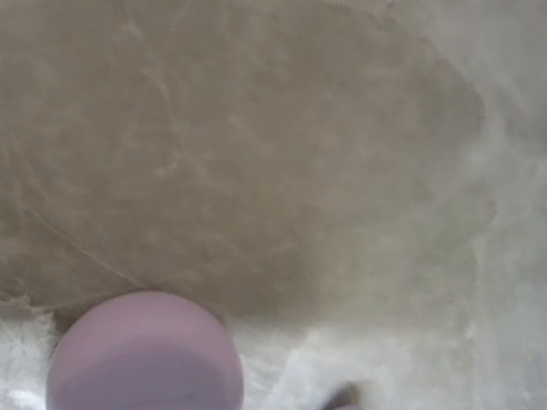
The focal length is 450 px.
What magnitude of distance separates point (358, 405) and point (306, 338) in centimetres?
3.2

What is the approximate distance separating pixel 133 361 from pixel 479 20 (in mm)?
110

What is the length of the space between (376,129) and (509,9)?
39 mm

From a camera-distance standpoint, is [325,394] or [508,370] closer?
[325,394]

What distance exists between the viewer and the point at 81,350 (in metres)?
0.10

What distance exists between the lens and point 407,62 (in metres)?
0.12

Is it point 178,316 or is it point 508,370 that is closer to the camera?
point 178,316

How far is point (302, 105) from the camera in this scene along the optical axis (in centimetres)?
11.6

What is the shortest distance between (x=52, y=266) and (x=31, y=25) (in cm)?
5.2

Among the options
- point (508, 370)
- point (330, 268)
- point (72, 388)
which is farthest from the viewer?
point (508, 370)

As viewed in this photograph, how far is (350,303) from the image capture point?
14.1 centimetres

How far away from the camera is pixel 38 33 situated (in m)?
0.09

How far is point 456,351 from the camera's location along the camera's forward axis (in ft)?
0.54

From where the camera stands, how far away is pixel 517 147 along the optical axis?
146 millimetres

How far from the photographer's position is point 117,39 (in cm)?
9.3

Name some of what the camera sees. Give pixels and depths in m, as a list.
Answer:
- lavender case (144, 388): 0.099 m

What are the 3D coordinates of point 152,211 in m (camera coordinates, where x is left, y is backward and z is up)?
(0.029, -0.108, -0.002)

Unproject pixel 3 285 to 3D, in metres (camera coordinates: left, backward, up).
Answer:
(0.065, -0.097, -0.018)
